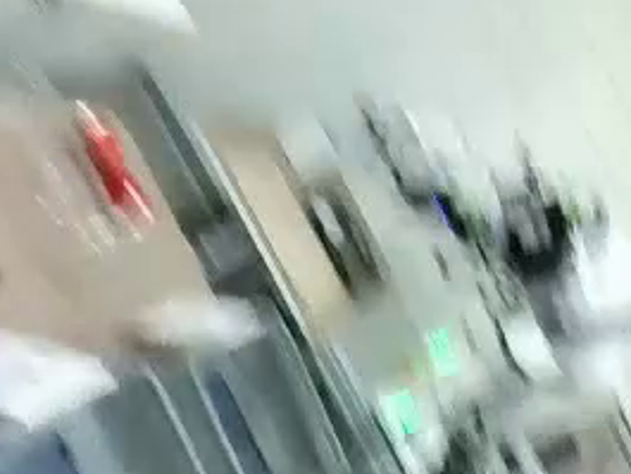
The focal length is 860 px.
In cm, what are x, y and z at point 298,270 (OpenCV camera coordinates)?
(-3.9, 7.9, 208.6)

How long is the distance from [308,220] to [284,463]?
1.381 m

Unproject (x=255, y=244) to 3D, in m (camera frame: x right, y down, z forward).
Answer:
(-0.138, 0.016, 2.027)

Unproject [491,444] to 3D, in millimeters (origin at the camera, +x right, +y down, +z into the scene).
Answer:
(576, 648, 2685)

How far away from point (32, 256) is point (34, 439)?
21.6cm

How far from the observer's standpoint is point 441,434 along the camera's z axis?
219.3 centimetres

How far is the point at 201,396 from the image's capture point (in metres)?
0.762

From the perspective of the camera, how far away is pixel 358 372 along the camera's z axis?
6.907ft

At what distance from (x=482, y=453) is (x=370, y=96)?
157.7 centimetres

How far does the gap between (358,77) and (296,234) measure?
1.470 metres

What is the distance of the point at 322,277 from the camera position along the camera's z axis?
2.229 meters

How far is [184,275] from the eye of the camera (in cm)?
109.7

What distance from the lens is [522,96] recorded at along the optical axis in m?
3.308

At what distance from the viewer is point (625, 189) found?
3213mm

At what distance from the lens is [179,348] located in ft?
2.580

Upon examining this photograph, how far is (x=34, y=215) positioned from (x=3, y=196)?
4.5cm

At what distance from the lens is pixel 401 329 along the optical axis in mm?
2680
